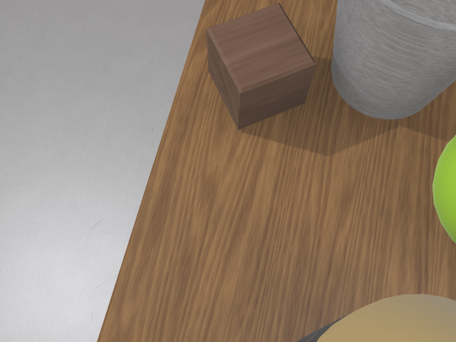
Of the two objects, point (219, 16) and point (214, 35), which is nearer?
point (214, 35)

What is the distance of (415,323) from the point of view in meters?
0.103

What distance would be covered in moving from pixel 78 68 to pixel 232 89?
0.969 meters

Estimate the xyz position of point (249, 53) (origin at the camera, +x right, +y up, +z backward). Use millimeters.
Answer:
(10, 56, -241)

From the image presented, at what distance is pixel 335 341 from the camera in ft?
0.372

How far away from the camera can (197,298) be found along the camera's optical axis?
0.237 meters

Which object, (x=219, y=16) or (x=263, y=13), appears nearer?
(x=263, y=13)

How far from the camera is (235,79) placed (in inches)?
9.29

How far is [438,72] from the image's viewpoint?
0.217 m

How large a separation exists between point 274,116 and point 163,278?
0.338ft

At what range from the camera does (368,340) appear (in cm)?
10.5

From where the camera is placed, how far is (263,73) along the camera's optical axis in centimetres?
23.7

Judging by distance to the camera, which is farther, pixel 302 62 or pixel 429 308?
pixel 302 62

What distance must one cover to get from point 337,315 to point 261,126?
0.103m

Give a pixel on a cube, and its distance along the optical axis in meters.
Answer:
(259, 65), 0.238 meters

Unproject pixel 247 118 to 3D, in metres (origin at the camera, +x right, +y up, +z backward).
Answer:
(0.010, 0.027, -0.261)

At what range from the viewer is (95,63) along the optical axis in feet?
3.735

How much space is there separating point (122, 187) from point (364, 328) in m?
0.949
